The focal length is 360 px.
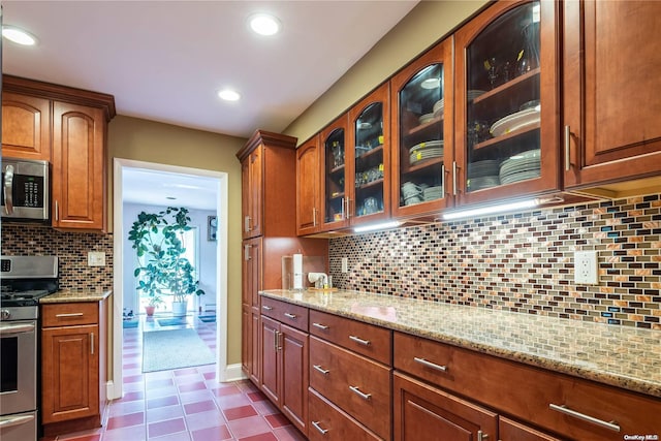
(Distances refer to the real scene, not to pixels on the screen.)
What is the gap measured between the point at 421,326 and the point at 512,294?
0.56 metres

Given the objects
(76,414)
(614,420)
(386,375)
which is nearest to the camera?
(614,420)

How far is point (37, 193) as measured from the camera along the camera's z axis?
2520 mm

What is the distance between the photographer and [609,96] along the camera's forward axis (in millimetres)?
1072

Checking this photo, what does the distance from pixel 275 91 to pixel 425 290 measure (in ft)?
6.01

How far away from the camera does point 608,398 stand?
0.84 metres

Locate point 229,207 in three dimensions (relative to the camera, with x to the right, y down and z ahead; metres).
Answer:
(-1.01, -0.13, 3.65)

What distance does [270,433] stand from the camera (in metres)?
2.43

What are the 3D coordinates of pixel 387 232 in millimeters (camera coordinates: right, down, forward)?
(388, 84, 2461)

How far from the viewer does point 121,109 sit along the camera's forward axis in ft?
10.2

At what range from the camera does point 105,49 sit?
221 cm

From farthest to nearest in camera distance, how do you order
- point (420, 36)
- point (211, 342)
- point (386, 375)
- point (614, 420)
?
1. point (211, 342)
2. point (420, 36)
3. point (386, 375)
4. point (614, 420)

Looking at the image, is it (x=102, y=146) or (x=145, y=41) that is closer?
(x=145, y=41)

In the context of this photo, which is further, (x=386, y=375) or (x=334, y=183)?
(x=334, y=183)

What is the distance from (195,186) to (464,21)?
4.85 metres

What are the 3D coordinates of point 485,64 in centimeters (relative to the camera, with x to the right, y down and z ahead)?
(64, -64, 149)

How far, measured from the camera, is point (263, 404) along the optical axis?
2908mm

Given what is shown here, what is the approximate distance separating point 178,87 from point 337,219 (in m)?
1.54

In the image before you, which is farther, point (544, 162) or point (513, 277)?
point (513, 277)

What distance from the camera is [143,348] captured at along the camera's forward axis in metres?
4.68

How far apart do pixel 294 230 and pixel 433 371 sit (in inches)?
79.8

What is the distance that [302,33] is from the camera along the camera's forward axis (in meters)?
2.07

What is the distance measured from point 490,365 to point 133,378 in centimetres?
357
